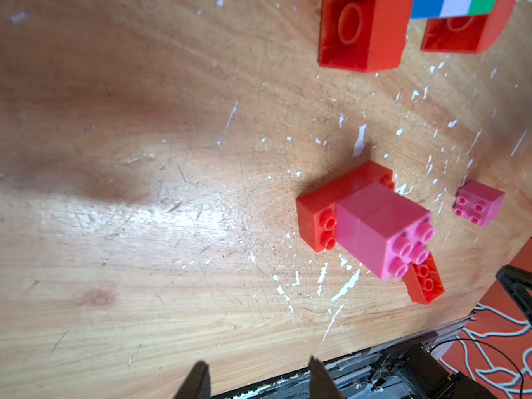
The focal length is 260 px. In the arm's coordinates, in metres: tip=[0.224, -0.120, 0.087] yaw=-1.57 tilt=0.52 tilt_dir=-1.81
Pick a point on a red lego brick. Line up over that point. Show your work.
Red lego brick: pixel (363, 26)
Going straight down, the gripper lands at: (193, 256)
Gap right in the picture ≈ 0.074 m
Gap up in the picture ≈ 0.098 m
Picture right, in the arm's axes = (cos(yaw), sin(yaw)) = (cos(-1.57), sin(-1.57)) = (0.001, -1.000)
Picture up, in the arm's axes = (-sin(yaw), cos(yaw)) = (1.000, 0.001)
Move = gap right × picture right + gap up × picture up = 0.074 × (0.001, -1.000) + 0.098 × (1.000, 0.001) = (0.098, -0.074) m
New position = tip + move = (0.224, -0.120) + (0.098, -0.074) = (0.322, -0.194) m
Length of the move = √(0.098² + (-0.074)²) = 0.123 m
Lined up already (within 0.02 m)? 0.123 ≥ 0.02, so no
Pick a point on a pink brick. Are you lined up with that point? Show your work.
Pink brick: pixel (383, 228)
Going straight down, the gripper lands at: (193, 256)
Gap right in the picture ≈ 0.086 m
Gap up in the picture ≈ 0.019 m
Picture right, in the arm's axes = (cos(yaw), sin(yaw)) = (cos(-1.57), sin(-1.57)) = (0.001, -1.000)
Picture up, in the arm's axes = (-sin(yaw), cos(yaw)) = (1.000, 0.001)
Move = gap right × picture right + gap up × picture up = 0.086 × (0.001, -1.000) + 0.019 × (1.000, 0.001) = (0.019, -0.086) m
New position = tip + move = (0.224, -0.120) + (0.019, -0.086) = (0.243, -0.206) m
Length of the move = √(0.019² + (-0.086)²) = 0.088 m
Lined up (within 0.02 m)? 0.088 ≥ 0.02, so no
